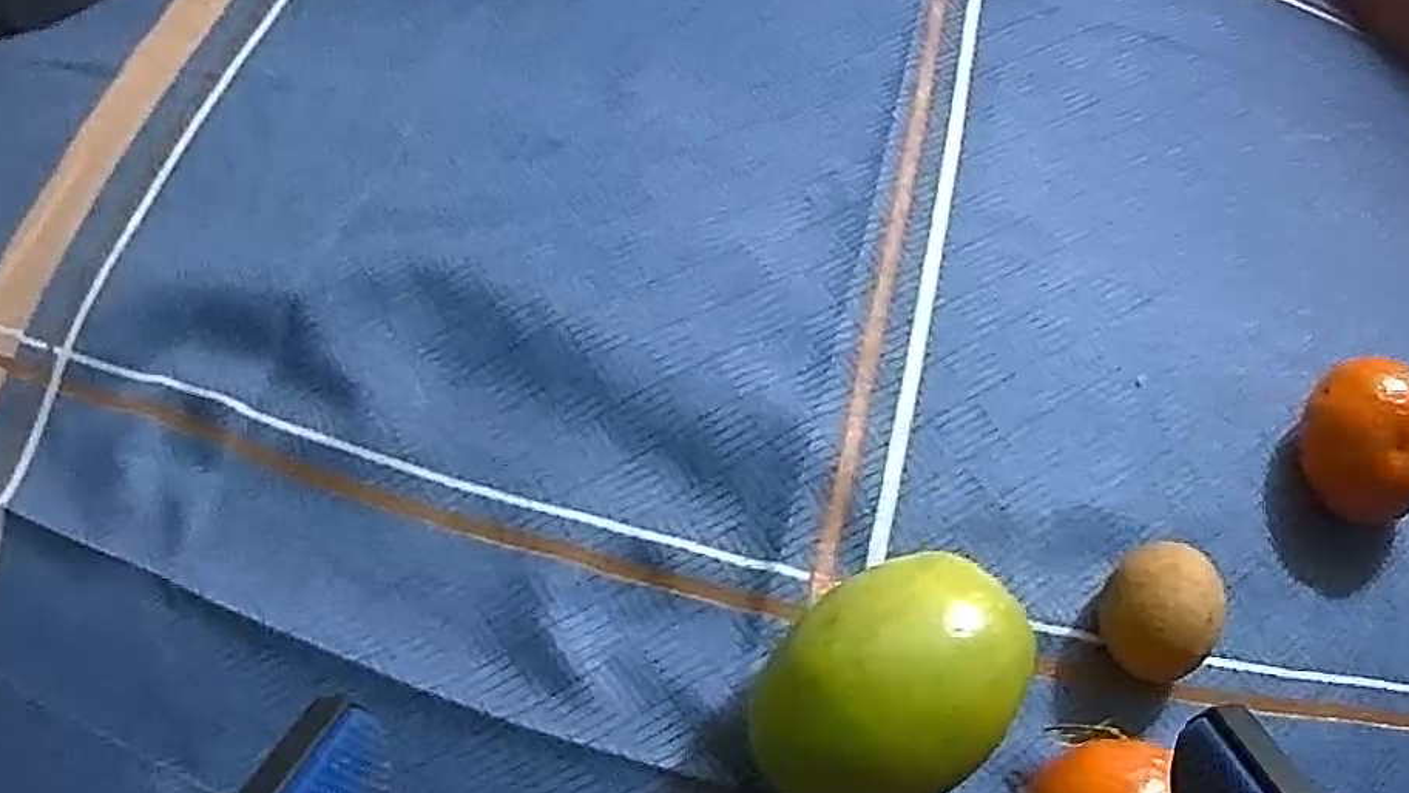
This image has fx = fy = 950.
What width must the gripper clear to close on the green apple at x=895, y=681? (Unit: inches) Leave out the unit.
Answer: 2.0
Looking at this photo, what's the depth of the cloth at x=442, y=306? (Unit: inches) Leave out the unit.
Answer: 7.8
